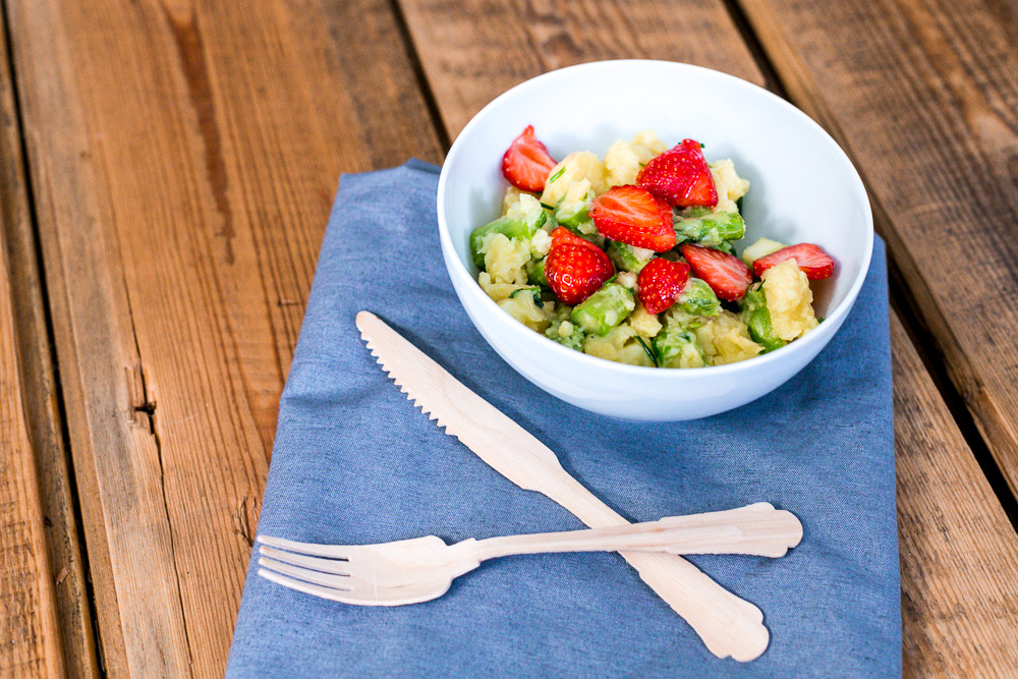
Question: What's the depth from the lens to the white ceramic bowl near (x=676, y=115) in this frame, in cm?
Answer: Its depth is about 39.3 centimetres.

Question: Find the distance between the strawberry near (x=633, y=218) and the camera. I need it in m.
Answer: The strawberry near (x=633, y=218) sits about 0.345 metres away.

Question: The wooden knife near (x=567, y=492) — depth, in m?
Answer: It's 0.349 metres away.

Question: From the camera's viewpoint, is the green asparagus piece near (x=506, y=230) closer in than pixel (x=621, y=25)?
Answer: yes

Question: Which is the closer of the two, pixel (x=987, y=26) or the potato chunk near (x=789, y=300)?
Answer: Closer: the potato chunk near (x=789, y=300)

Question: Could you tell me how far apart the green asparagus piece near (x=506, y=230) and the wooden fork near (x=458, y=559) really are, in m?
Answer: 0.104 metres

